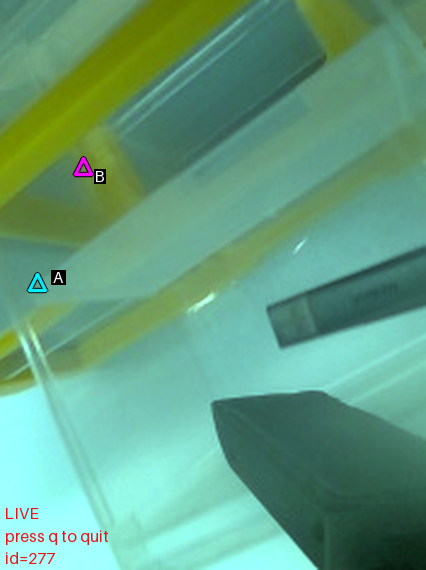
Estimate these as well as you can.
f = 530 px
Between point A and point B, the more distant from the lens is point B.
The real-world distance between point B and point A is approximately 8.3 cm.
